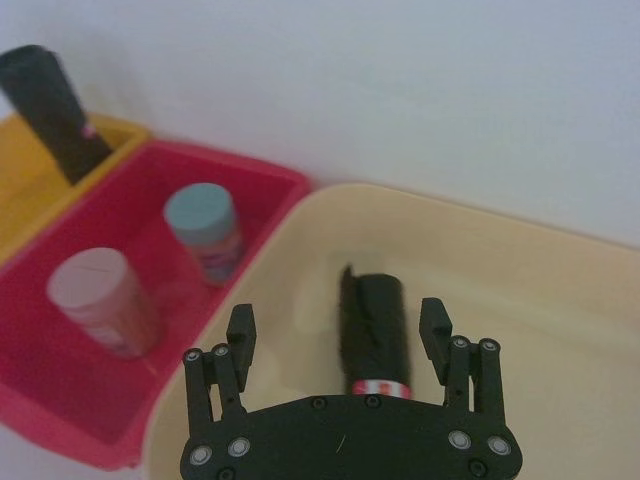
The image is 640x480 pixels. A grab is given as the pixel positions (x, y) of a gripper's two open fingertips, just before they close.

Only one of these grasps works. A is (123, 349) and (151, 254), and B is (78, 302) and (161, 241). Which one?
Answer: A

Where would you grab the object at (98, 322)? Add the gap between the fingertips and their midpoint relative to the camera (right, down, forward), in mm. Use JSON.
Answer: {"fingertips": [[64, 336], [151, 267]], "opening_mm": 72, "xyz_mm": [-152, 44, 280]}

